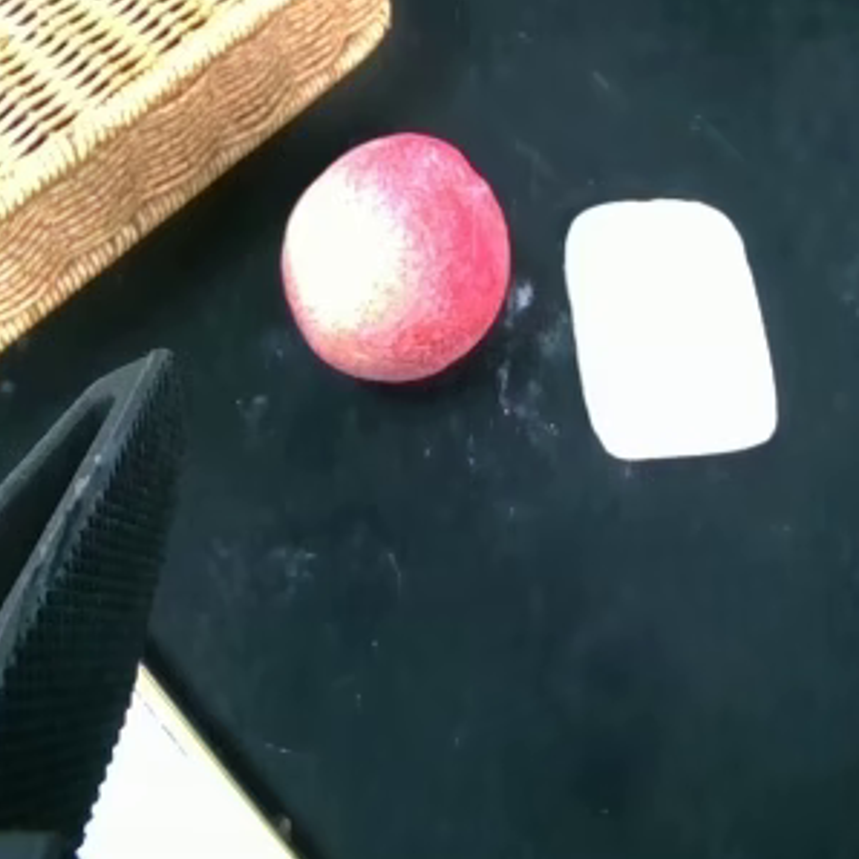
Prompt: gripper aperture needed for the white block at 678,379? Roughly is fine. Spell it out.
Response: sixty-three millimetres

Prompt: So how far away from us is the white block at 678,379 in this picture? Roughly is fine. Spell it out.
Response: three hundred eight millimetres

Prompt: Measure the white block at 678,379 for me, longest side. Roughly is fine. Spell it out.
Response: eighty-nine millimetres

